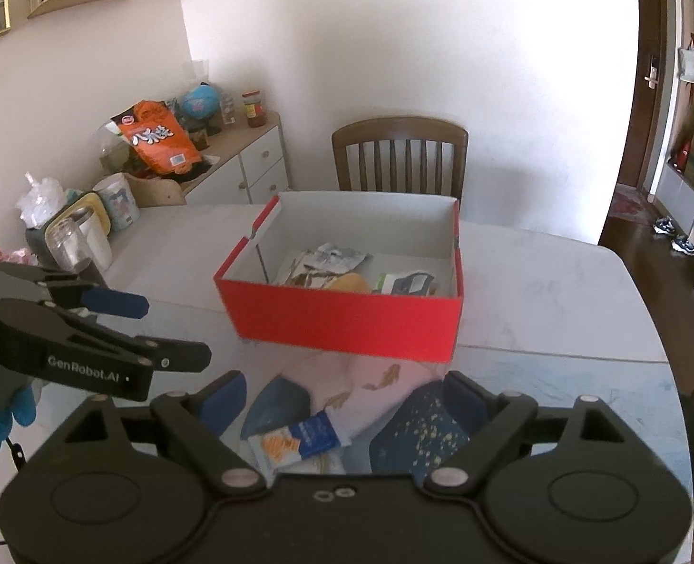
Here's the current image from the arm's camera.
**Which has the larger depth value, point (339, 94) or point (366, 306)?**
point (339, 94)

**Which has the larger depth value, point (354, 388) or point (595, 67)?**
point (595, 67)

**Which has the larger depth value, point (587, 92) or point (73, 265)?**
point (587, 92)

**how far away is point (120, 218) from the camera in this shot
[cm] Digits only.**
73.6

